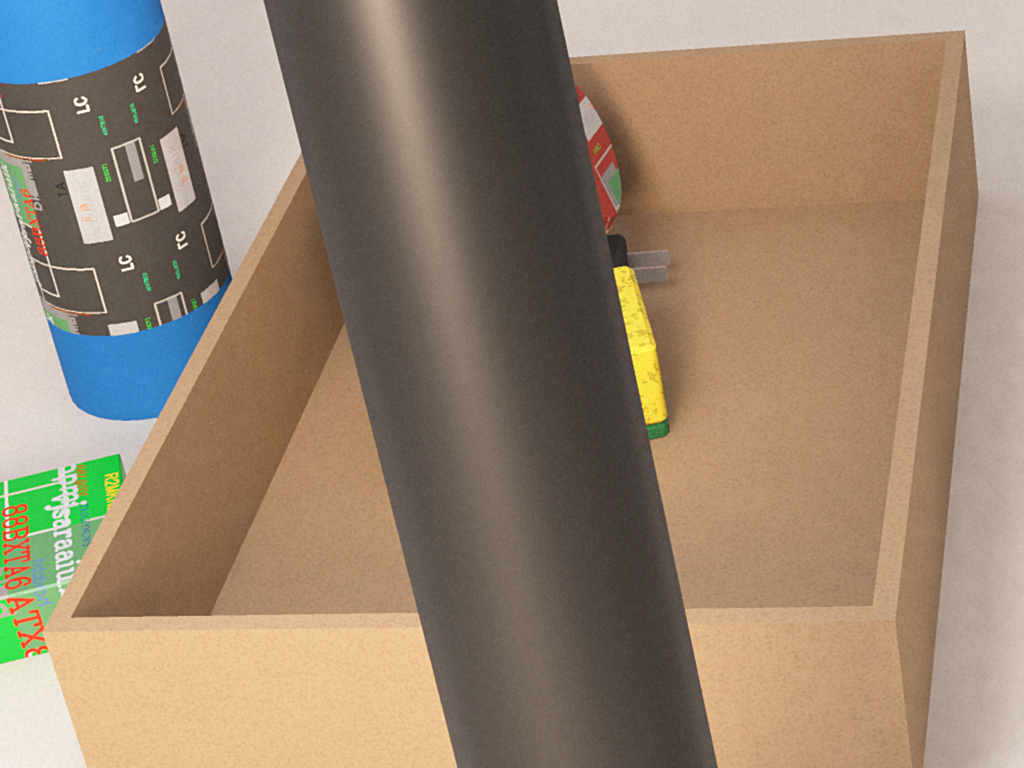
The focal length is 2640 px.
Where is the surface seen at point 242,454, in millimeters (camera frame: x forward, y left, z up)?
(963, 98, -26)

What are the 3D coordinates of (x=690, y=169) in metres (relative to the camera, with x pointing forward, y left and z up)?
(1.104, -0.075, 0.090)

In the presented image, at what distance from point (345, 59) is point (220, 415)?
51.4cm

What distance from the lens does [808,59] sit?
3.496 feet

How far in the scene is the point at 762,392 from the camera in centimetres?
98.8

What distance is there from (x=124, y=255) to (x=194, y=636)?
0.255 meters

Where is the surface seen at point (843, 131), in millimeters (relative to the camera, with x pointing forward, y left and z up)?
(1080, -136, 103)

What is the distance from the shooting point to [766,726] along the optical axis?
774mm

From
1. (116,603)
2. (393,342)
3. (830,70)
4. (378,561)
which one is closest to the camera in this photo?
(393,342)

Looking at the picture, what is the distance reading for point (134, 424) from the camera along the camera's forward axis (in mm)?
1050

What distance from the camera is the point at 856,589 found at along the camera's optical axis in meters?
0.877

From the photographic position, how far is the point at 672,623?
493mm

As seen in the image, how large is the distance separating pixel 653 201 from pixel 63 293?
0.254 metres

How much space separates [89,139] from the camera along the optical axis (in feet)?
3.237

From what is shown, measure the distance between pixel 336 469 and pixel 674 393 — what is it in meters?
0.130

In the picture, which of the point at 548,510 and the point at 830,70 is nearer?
the point at 548,510

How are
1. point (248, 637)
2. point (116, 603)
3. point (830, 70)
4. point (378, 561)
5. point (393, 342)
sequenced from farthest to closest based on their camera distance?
point (830, 70)
point (378, 561)
point (116, 603)
point (248, 637)
point (393, 342)

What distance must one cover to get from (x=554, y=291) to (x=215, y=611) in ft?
1.616

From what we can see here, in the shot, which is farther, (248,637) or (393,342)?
(248,637)

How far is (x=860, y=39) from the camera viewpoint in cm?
106.2

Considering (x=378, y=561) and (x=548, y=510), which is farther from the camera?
(x=378, y=561)

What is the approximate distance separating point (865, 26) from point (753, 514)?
396 millimetres

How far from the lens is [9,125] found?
3.251 ft
